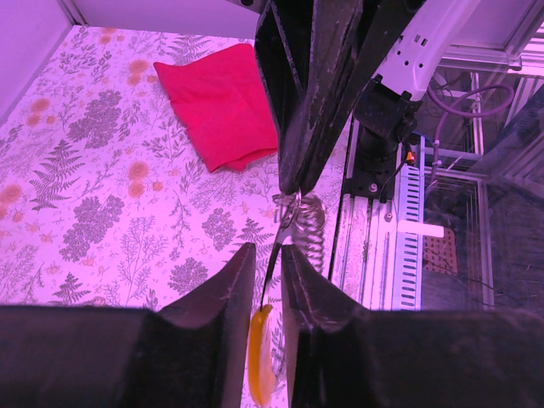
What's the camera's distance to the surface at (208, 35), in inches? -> 31.2 in.
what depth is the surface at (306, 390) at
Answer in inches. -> 2.5 in.
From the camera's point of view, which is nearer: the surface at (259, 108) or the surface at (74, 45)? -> The surface at (259, 108).
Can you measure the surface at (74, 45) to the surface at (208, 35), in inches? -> 12.5 in.
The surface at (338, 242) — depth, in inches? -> 20.4 in.
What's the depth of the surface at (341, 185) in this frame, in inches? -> 22.3 in.
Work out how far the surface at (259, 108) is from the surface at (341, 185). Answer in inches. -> 8.3 in.
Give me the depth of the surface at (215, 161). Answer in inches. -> 22.7 in.
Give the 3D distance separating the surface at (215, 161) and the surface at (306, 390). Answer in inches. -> 21.1 in.
